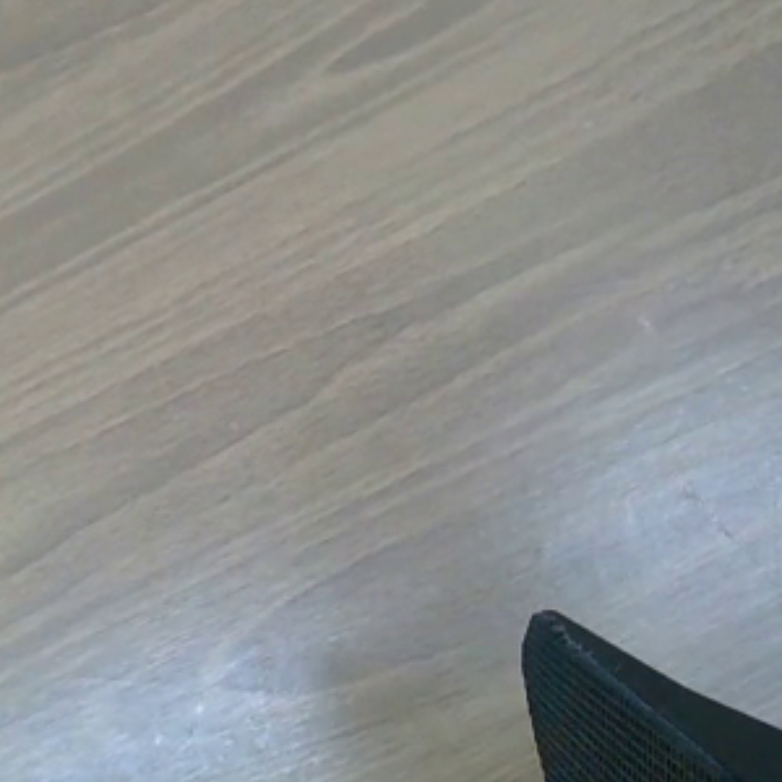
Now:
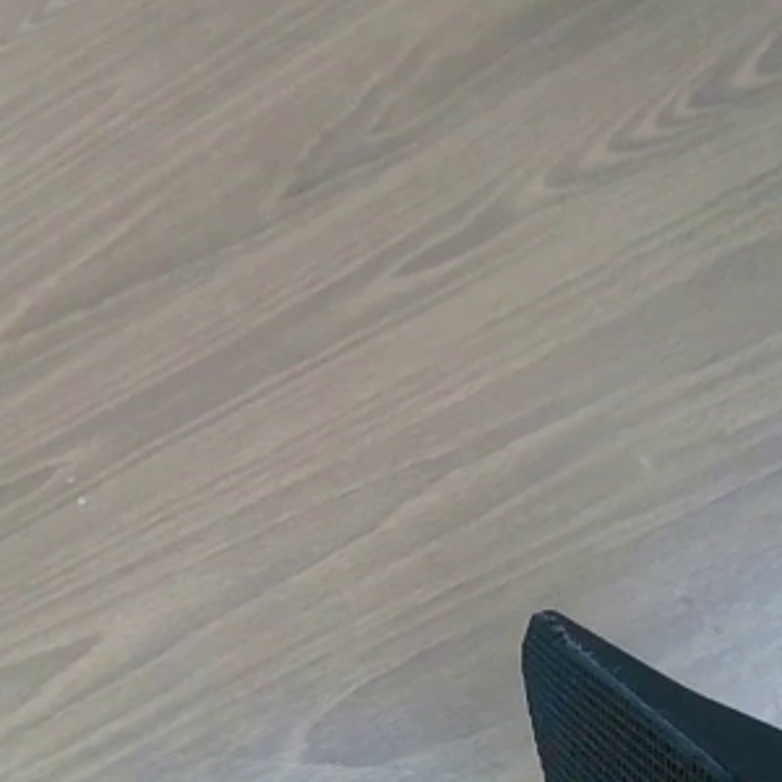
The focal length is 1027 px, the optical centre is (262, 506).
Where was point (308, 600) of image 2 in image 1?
[227, 490]
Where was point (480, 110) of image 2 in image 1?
out of view
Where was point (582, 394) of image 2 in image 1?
[567, 234]
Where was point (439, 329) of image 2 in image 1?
[385, 145]
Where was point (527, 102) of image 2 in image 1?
out of view
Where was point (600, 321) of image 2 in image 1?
[591, 139]
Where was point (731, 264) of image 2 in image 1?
[756, 68]
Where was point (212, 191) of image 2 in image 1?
out of view
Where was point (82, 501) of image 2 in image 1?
out of view
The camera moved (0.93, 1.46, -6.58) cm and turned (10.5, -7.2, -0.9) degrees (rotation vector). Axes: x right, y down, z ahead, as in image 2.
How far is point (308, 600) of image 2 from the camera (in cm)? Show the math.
Same point in image 1: (227, 490)
Lens distortion: small
Without the rotation = (227, 490) rotated by (-10.5, 7.2, 0.9) degrees = (356, 681)
Shift in y = 681 - 600 = 81 px
Pixels from centre = 681 - 506 = 175 px
Depth = (focal length × move down - pixels from centre × move ahead) / shift = (1027 × 1.46 - 175 × (-6.58)) / 81 = (1499.42 - (-1151.5)) / 81 = 2650.92 / 81 = 32.7 cm
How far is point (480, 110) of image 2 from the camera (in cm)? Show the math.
Same point in image 1: out of view, so can't triangulate
Depth by eye ≈ 36.6 cm
